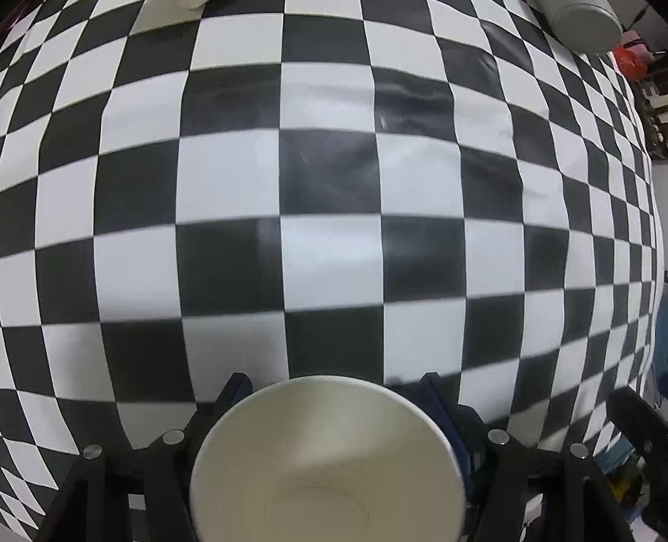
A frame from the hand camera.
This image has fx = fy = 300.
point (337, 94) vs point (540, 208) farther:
point (540, 208)
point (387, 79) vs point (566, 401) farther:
point (566, 401)
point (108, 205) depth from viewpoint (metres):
0.104
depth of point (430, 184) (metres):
0.132
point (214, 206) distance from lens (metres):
0.114
